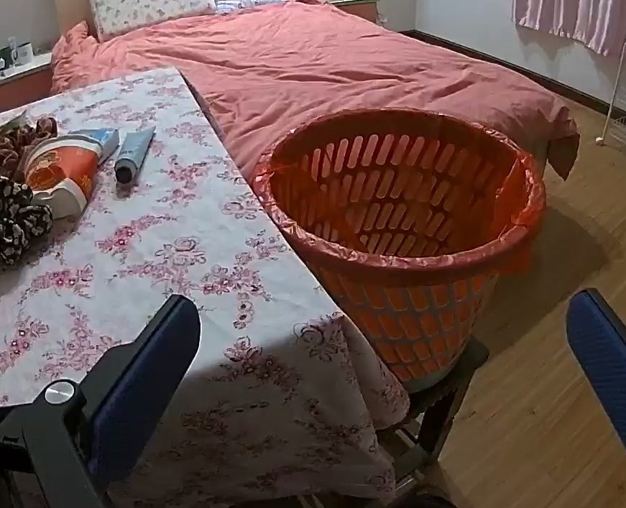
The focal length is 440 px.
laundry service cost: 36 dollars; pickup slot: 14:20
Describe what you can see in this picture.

A bedroom with a pink-covered bed, a table with a floral cloth holding a few small items, and a slotted basket with a red plastic liner, with two dark blue gripper fingers in the foreground.

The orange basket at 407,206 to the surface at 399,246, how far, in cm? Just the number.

6.4

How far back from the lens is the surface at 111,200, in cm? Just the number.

36.1

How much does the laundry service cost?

36 dollars

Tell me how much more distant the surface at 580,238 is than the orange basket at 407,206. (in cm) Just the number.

74.0

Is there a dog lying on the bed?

No, there is no dog on the bed.

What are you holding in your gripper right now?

Nothing, the gripper is empty.

